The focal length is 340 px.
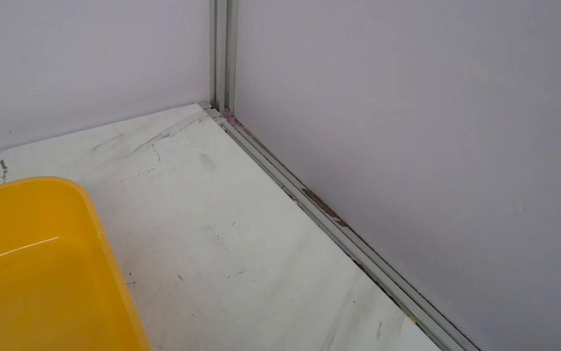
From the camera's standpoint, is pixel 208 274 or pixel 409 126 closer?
pixel 208 274

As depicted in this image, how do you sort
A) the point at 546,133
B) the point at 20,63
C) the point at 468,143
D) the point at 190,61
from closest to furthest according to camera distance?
the point at 546,133, the point at 468,143, the point at 20,63, the point at 190,61

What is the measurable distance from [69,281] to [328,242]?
24.6 cm

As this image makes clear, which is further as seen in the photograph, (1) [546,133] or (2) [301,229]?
(2) [301,229]

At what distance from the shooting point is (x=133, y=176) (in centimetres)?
38.6

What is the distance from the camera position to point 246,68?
0.525 metres

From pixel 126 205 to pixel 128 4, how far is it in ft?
0.845

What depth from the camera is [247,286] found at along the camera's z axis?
0.980 feet

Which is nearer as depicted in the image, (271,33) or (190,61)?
(271,33)

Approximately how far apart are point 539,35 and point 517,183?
0.096 metres

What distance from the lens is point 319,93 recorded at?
0.423m

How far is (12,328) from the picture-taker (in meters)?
0.230

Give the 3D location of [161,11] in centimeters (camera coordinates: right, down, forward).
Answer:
(-16.8, -21.1, 47.1)

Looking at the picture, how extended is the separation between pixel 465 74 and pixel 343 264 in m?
0.178

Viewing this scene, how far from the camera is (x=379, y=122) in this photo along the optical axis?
37.0 cm

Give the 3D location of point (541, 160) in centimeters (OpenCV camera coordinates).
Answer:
(17.9, -0.8, 27.5)

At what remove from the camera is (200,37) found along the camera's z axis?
1.734 feet

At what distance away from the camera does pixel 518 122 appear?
11.03 inches

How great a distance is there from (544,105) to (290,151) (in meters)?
0.282

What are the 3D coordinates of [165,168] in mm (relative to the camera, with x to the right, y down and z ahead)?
(-144, -8, 407)

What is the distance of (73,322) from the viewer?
0.795ft

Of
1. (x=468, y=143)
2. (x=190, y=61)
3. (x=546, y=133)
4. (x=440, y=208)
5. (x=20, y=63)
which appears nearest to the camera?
(x=546, y=133)

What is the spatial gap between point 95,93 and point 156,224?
24.2 centimetres
